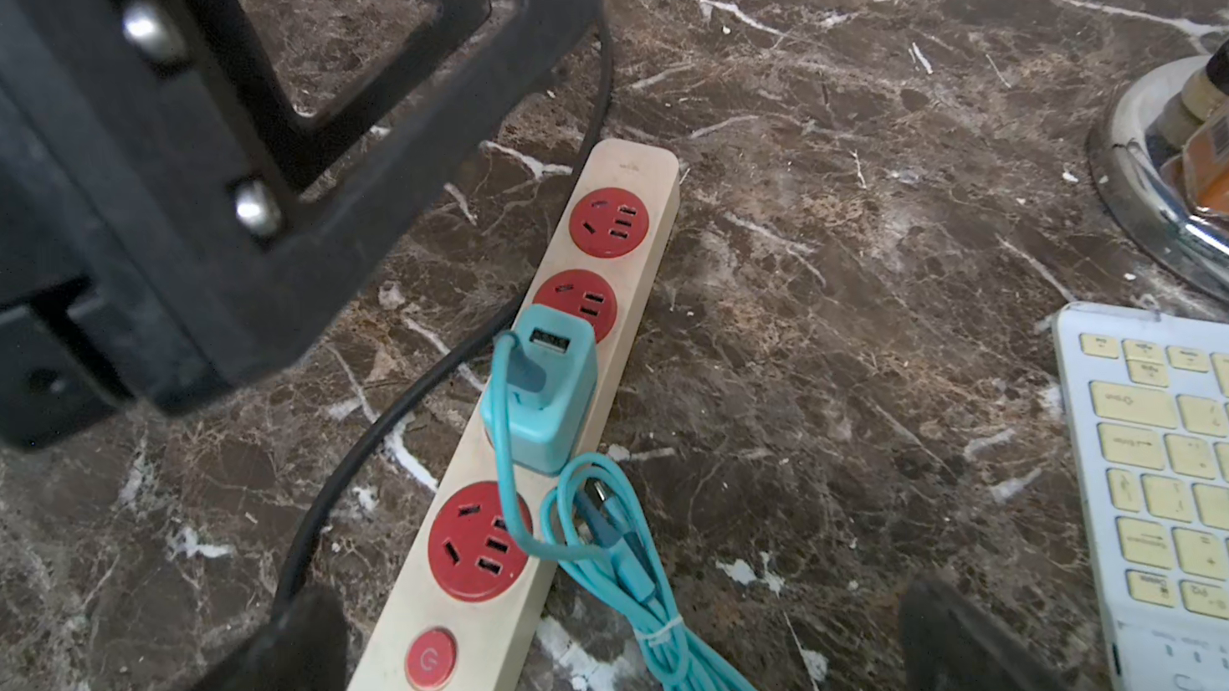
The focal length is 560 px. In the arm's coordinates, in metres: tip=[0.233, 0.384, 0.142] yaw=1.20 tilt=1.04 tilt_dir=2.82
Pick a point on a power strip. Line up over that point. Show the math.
Power strip: pixel (448, 643)
Where the gripper would land: (655, 645)
Error right in the image ≈ -0.066 m
Error up in the image ≈ 0.000 m
Image right, in the arm's axes = (cos(yaw), sin(yaw)) = (cos(1.20), sin(1.20)) = (0.362, 0.932)
Image up, in the arm's axes = (-sin(yaw), cos(yaw)) = (-0.932, 0.362)
Move = error right * image right + error up * image up = -0.066 * (0.362, 0.932) + 0.000 * (-0.932, 0.362) = (-0.024, -0.062) m
Goal = tip + move = (0.233, 0.384) + (-0.024, -0.062) = (0.209, 0.322) m
Distance to move = sqrt((-0.024)^2 + (-0.062)^2) = 0.066 m
Lined up before the move (within 0.02 m)? 0.066 >= 0.02, so no
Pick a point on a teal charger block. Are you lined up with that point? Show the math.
Teal charger block: pixel (554, 358)
Where the gripper would land: (655, 645)
Error right in the image ≈ -0.027 m
Error up in the image ≈ 0.069 m
Image right, in the arm's axes = (cos(yaw), sin(yaw)) = (cos(1.20), sin(1.20)) = (0.362, 0.932)
Image up, in the arm's axes = (-sin(yaw), cos(yaw)) = (-0.932, 0.362)
Move = error right * image right + error up * image up = -0.027 * (0.362, 0.932) + 0.069 * (-0.932, 0.362) = (-0.074, 0.000) m
Goal = tip + move = (0.233, 0.384) + (-0.074, 0.000) = (0.159, 0.384) m
Distance to move = sqrt((-0.074)^2 + 0.000^2) = 0.074 m
Lined up (within 0.02 m)? 0.074 >= 0.02, so no
